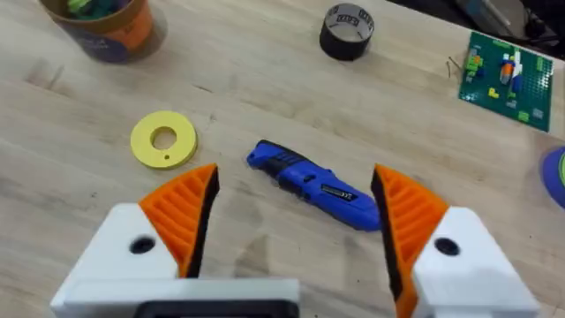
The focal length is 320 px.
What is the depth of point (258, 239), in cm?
43.8
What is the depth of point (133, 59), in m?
0.519
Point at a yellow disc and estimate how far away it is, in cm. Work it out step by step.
Pixel: (157, 158)
Opposite edges: (131, 139), (196, 139)
Span in the image = 196 - 131 = 65 px
Actual span ≈ 9.0 cm
Depth = focal length × actual span / span in the image = 320 × 9.0 / 65 = 44.3 cm
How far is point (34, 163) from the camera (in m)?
0.444
